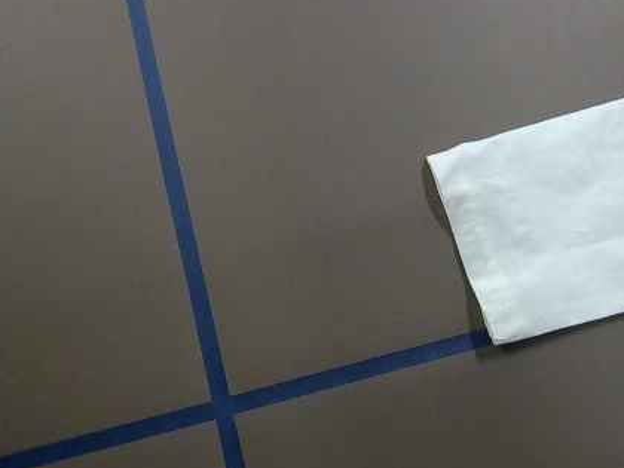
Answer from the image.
**Question:** Is point (x=244, y=179) out past 0.9 meters from the camera? True or false?
**Answer:** False.

**Question:** How far into the scene is point (x=205, y=366), counting from the camera? Give it in m.
**Answer:** Looks like 0.39 meters.

**Question:** What distance separates point (x=103, y=80) from the camera? Give it in m.
**Answer:** Roughly 0.41 meters.

**Question:** How far is point (x=141, y=286) from me, looking through this camera? Give it in m.
**Answer:** Depth: 0.39 meters.

**Question:** Estimate the camera's range to point (x=427, y=271). Give it in m.
**Answer:** Maybe 0.40 meters.

**Question:** What's the length of the vector from point (x=141, y=286) to point (x=103, y=80)? Give it in m.
**Answer:** Around 0.12 meters, point to point.

**Question:** Find the depth of point (x=161, y=9). Give it in m.
**Answer:** Point (x=161, y=9) sits about 0.42 meters away.

**Question:** How far is point (x=369, y=444) located from point (x=205, y=366)? Give it in m.
**Answer:** Close to 0.10 meters.

